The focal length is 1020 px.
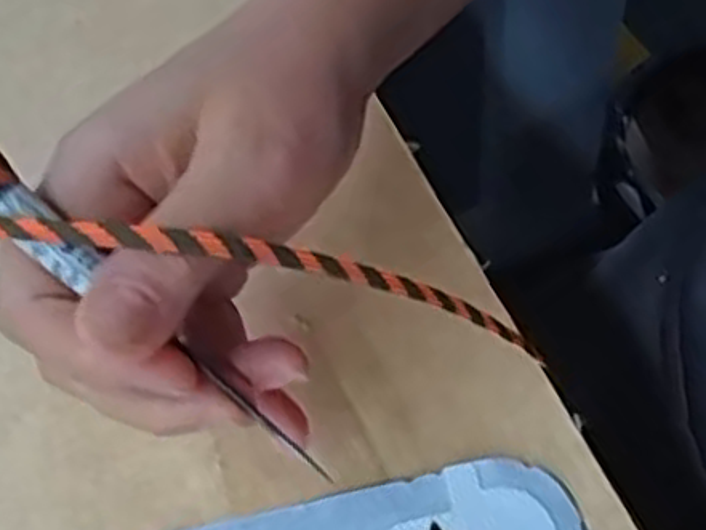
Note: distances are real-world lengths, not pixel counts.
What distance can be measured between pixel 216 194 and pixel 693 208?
31.2 centimetres

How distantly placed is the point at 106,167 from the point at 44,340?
4.0 cm

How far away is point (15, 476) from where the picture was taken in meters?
0.28

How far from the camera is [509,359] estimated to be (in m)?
0.28

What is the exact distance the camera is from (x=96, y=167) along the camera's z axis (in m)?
0.23

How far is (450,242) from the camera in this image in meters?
0.30

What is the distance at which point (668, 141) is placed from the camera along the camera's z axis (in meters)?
1.01

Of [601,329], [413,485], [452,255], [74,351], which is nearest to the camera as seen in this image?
[74,351]

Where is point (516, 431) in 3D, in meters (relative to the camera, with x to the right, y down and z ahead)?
(0.043, 0.044, 0.269)

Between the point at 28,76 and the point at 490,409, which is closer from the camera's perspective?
the point at 490,409

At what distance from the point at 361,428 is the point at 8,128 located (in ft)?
0.53

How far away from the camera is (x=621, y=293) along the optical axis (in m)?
0.46

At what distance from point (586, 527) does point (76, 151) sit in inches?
5.96

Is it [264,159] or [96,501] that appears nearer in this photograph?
[264,159]

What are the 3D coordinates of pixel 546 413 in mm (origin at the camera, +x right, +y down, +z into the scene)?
(51, 39, 268)

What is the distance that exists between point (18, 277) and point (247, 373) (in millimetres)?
55

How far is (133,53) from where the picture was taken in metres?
0.36

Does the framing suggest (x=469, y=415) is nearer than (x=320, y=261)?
No

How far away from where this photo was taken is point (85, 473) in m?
0.28

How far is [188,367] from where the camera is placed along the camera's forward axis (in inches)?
8.84

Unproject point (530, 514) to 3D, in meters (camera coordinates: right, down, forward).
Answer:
(0.044, 0.062, 0.252)

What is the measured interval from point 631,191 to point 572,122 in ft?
0.49

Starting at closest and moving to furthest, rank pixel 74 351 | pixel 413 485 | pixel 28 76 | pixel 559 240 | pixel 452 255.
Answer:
pixel 74 351, pixel 413 485, pixel 452 255, pixel 28 76, pixel 559 240
